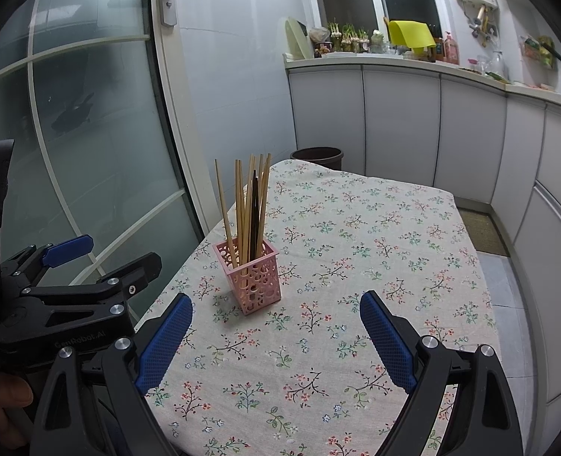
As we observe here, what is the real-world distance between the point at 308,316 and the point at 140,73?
21.26 inches

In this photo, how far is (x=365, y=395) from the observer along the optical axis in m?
0.210

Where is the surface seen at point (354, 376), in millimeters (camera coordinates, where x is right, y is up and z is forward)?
(95, -188, 236)

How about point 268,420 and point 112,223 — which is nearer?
point 268,420

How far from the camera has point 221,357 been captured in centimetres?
27.9

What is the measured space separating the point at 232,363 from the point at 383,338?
264 mm

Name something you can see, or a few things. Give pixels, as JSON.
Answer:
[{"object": "floor strip", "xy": [504, 286]}]

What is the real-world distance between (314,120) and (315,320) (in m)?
1.114

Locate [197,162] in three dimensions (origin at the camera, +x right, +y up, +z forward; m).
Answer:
(-0.191, 0.154, 0.492)

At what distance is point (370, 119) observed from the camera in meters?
1.015

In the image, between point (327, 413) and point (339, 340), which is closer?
point (327, 413)

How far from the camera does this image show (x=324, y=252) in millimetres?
451

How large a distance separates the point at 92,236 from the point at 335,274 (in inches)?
17.09

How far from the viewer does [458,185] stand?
96.0 centimetres

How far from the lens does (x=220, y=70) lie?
0.639m

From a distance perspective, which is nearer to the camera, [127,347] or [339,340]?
[127,347]

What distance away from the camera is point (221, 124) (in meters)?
0.713

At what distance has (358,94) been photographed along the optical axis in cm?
96.8
